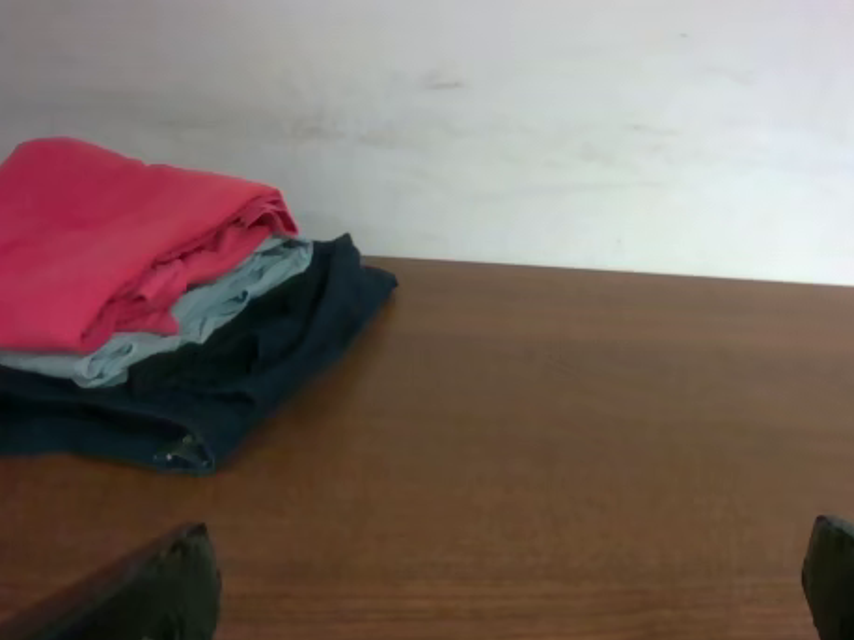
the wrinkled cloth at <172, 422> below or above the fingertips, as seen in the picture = Above
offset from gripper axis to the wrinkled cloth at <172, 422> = 19.1 cm to the left and 11.7 cm down
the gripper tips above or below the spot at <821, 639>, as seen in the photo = Above
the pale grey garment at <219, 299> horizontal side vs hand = Left
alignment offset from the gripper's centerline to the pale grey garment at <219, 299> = 20.0 cm to the left and 8.3 cm down
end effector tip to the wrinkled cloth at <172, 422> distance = 30.5 cm
